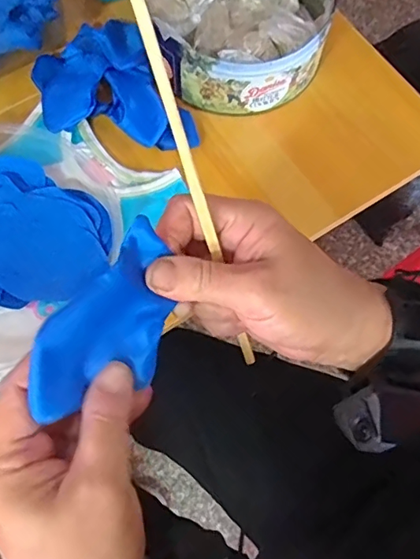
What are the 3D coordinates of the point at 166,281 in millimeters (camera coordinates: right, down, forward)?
(-22, 1, 253)

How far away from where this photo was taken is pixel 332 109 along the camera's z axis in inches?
20.51

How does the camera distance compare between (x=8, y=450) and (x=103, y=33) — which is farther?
(x=103, y=33)

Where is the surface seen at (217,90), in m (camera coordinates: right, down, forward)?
(0.007, -0.184, 0.486)

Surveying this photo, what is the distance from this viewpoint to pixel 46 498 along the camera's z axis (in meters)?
0.210

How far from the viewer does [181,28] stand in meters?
0.493

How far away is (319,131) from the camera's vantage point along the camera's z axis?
516 mm

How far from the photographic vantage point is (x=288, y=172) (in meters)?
0.503

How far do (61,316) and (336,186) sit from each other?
355mm

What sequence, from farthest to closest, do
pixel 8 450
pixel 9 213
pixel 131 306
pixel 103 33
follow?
pixel 103 33 → pixel 9 213 → pixel 131 306 → pixel 8 450

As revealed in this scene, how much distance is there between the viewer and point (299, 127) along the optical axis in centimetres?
51.8

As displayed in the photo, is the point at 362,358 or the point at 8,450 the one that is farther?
the point at 362,358

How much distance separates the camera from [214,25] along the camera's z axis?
47.4 centimetres

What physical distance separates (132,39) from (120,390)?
16.51 inches

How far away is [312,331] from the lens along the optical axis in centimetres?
25.3

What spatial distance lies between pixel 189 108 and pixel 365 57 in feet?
0.653

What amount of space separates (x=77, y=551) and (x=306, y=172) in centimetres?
40.1

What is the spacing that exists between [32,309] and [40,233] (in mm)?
70

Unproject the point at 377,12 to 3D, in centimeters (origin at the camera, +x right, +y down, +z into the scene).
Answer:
(38.5, -61.2, 115.6)

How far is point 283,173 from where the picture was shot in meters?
0.506

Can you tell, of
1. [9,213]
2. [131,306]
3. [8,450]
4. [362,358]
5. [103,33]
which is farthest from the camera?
[103,33]

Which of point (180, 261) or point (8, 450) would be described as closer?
point (8, 450)

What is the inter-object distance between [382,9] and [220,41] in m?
0.886
